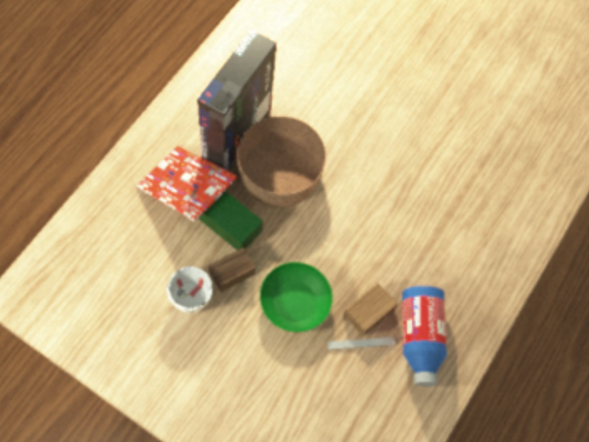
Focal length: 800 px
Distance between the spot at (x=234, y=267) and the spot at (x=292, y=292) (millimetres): 93
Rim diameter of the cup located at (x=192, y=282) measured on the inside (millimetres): 58
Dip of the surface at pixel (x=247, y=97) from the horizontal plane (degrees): 89
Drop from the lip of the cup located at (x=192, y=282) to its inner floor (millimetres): 41
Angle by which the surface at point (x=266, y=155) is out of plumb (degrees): 90
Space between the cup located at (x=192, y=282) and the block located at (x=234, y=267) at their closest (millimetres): 11
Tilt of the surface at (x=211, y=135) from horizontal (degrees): 90
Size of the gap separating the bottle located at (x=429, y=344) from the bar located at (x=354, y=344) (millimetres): 14
